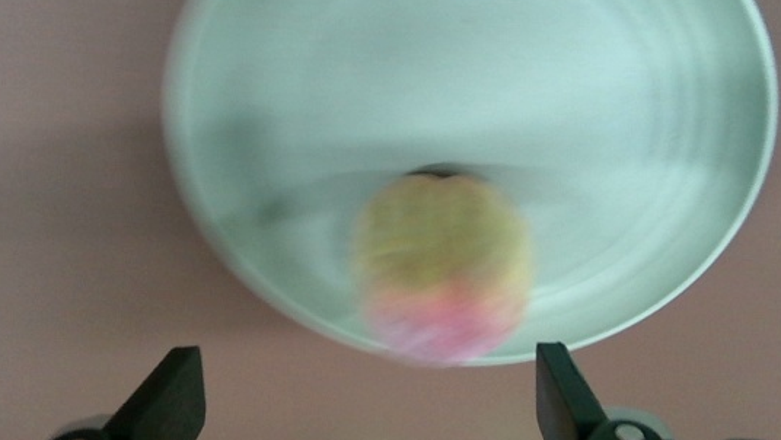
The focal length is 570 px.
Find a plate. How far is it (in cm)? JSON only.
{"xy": [496, 9], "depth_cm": 21.1}
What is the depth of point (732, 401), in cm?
31.8
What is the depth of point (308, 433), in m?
0.37
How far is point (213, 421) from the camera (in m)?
0.37
